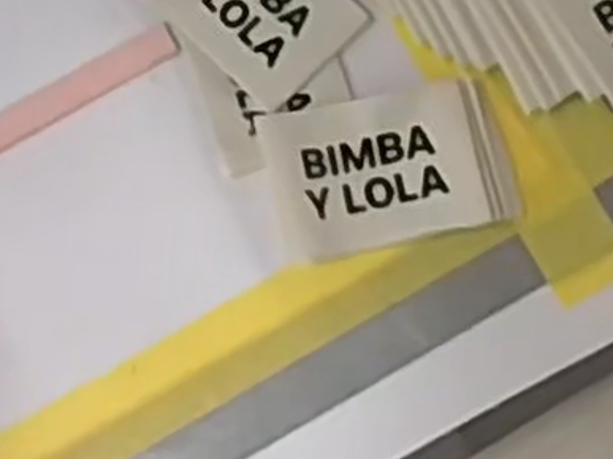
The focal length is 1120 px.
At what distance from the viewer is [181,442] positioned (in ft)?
1.00

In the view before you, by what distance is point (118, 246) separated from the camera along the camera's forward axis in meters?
0.32

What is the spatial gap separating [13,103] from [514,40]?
144mm

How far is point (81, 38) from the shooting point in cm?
32.3

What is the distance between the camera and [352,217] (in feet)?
1.03

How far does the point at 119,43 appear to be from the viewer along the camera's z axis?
0.32 meters

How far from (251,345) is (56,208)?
0.226ft

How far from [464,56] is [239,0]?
0.218 ft

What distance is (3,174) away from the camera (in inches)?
12.52

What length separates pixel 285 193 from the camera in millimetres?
313

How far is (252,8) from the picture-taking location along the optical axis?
0.32 m

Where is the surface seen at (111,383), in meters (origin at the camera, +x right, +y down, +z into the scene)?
(-0.054, 0.043, 0.307)

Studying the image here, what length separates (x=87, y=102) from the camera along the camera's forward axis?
322 mm

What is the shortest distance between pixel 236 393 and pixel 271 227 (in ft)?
0.15

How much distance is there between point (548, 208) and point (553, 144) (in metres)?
0.02

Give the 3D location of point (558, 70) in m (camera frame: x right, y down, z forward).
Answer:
(0.070, -0.044, 0.318)

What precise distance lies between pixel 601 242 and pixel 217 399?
115 millimetres

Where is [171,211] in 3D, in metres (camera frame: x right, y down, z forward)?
(-0.038, -0.005, 0.317)
